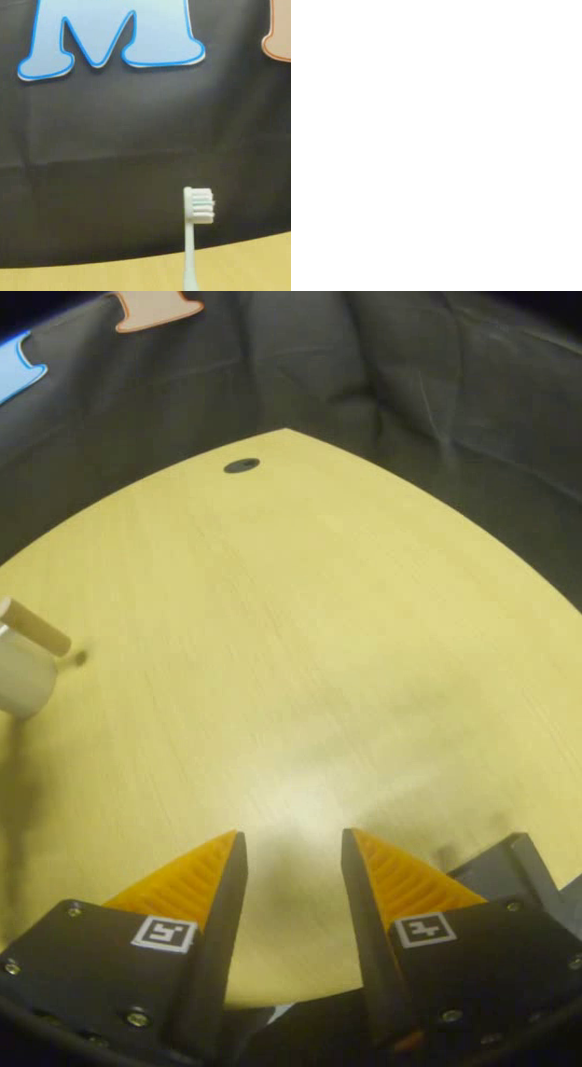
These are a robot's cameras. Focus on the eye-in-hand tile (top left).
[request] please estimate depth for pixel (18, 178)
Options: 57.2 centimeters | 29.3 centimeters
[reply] 57.2 centimeters
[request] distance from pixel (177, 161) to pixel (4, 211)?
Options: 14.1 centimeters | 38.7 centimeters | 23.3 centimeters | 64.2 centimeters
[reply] 38.7 centimeters
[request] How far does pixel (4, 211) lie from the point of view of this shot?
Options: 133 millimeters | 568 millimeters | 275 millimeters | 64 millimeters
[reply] 568 millimeters
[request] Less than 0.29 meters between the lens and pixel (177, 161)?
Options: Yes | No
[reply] No
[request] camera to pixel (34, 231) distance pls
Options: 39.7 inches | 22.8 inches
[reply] 22.8 inches
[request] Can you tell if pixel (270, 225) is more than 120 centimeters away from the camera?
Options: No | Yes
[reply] No
